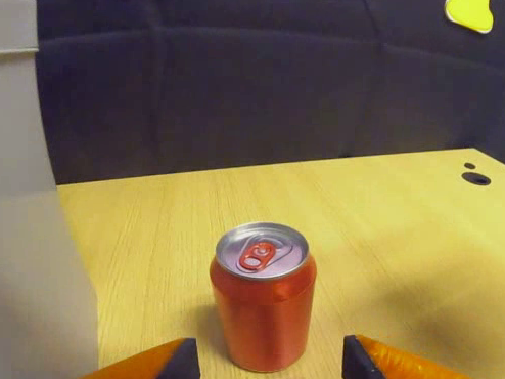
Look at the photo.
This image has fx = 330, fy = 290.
**width of the red pop can near (x=263, y=295)?**
0.06 m.

**Find the distance between the red pop can near (x=263, y=295) and the camera.**
0.17 m.

**what is distance of the table near (x=437, y=244) to the camera**
0.36 m.

